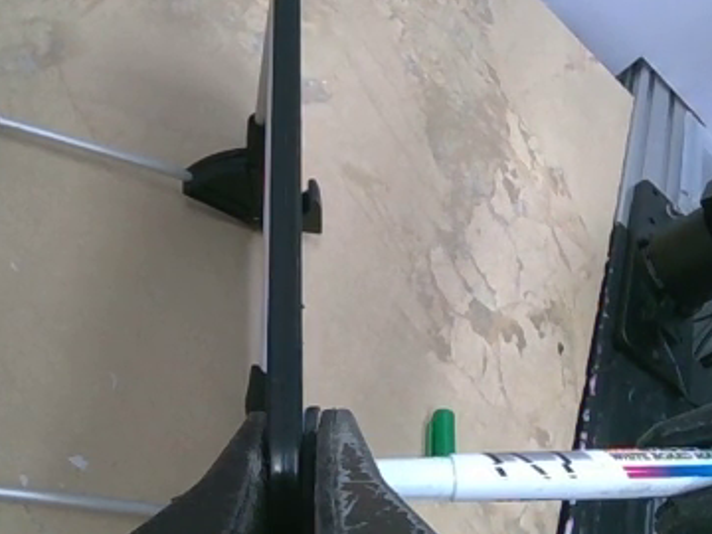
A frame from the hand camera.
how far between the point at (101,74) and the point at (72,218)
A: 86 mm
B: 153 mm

A

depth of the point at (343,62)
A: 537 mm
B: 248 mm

A

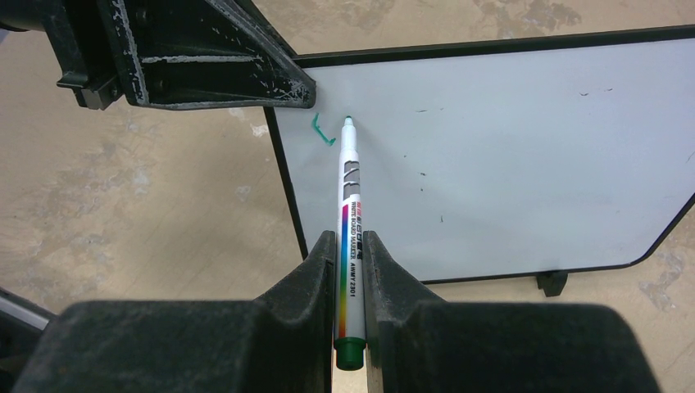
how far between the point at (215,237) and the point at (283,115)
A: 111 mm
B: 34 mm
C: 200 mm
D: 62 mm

C

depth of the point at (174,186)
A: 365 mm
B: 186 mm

A

